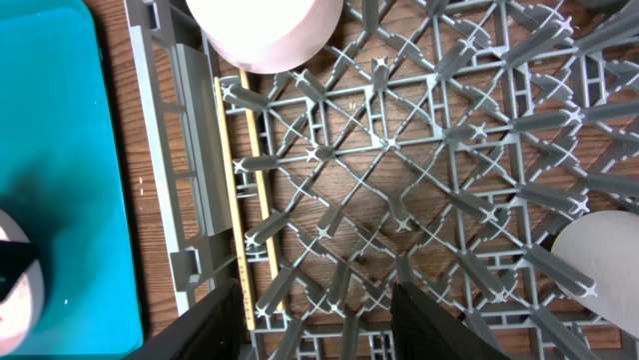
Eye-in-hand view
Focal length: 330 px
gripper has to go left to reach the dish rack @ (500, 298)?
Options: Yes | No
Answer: No
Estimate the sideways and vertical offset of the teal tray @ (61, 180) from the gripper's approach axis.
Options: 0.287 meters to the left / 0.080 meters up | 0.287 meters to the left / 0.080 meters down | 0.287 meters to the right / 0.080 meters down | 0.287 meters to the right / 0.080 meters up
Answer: 0.287 meters to the left / 0.080 meters down
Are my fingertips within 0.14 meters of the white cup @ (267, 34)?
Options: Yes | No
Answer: No
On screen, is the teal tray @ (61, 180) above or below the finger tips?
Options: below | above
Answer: above
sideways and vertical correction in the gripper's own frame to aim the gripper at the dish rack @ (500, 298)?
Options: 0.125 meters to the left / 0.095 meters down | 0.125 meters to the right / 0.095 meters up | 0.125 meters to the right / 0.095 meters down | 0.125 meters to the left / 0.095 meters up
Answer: 0.125 meters to the right / 0.095 meters down
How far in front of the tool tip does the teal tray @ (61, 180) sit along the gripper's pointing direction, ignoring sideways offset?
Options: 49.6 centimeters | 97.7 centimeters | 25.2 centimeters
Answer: 25.2 centimeters
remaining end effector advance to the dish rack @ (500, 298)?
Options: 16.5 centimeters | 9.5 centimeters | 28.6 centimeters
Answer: 9.5 centimeters
